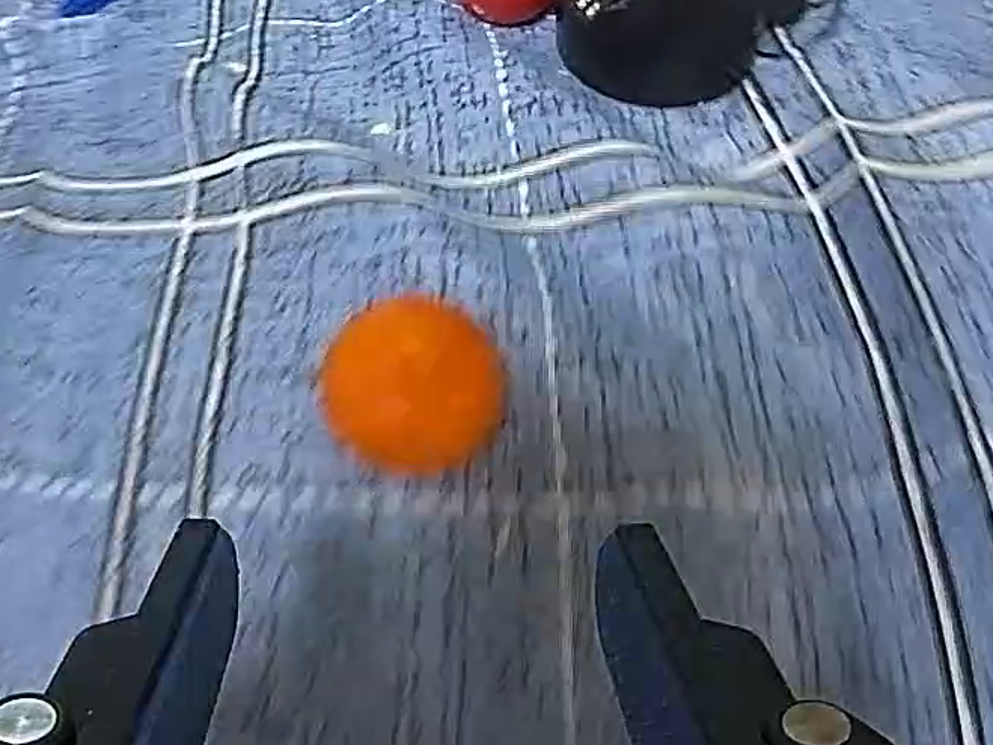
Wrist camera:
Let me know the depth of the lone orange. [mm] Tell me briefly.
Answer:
163 mm, roughly.
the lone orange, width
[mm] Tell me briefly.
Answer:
Somewhere near 35 mm.
